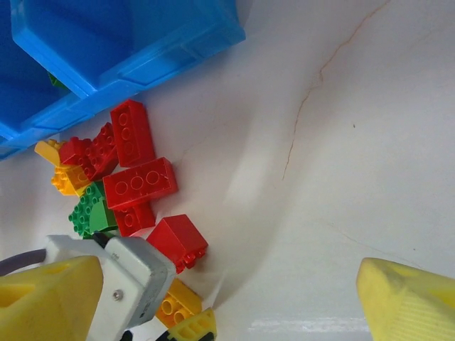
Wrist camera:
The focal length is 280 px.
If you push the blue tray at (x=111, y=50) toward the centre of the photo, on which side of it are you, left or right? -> left
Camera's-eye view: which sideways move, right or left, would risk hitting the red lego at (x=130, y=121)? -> left
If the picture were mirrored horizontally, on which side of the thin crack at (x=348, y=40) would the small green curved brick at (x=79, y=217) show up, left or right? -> right
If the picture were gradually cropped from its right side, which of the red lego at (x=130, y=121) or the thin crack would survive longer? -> the red lego
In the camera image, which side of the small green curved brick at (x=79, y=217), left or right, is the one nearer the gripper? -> right
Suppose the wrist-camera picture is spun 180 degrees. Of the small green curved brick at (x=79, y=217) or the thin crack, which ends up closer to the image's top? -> the small green curved brick
